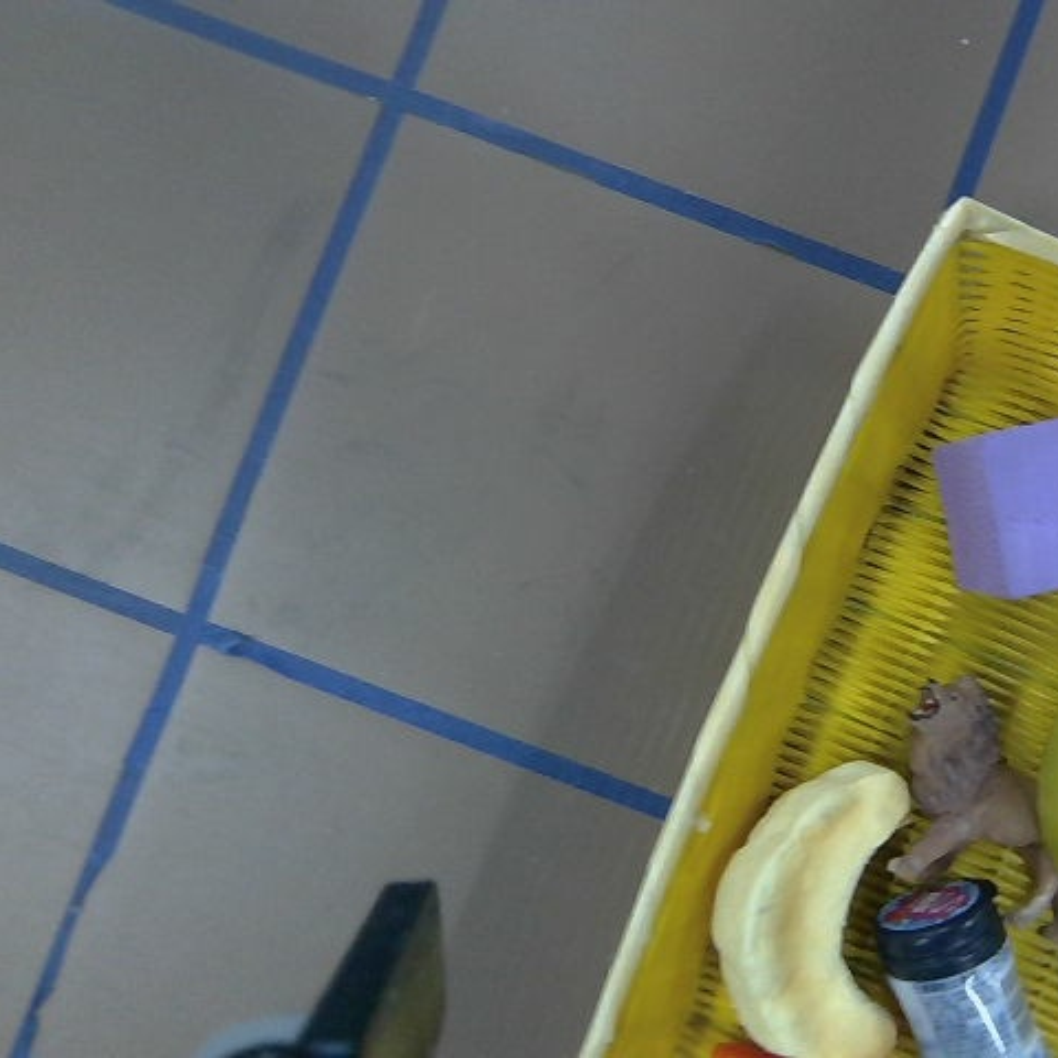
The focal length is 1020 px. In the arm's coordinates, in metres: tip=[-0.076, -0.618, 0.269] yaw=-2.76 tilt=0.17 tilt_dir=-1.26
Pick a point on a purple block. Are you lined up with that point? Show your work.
Purple block: pixel (1054, 505)
Spot straight below the gripper: (705, 741)
Gap right in the picture ≈ 0.122 m
Gap up in the picture ≈ 0.077 m
Picture right, in the arm's axes = (cos(yaw), sin(yaw)) = (cos(-2.76), sin(-2.76)) = (-0.928, -0.372)
Picture up, in the arm's axes = (-sin(yaw), cos(yaw)) = (0.372, -0.928)
Move = gap right × picture right + gap up × picture up = 0.122 × (-0.928, -0.372) + 0.077 × (0.372, -0.928) = (-0.085, -0.117) m
Target = tip + move = (-0.076, -0.618) + (-0.085, -0.117) = (-0.161, -0.735) m
Distance to move = √((-0.085)² + (-0.117)²) = 0.145 m
Lined up (within 0.02 m)? 0.145 ≥ 0.02, so no
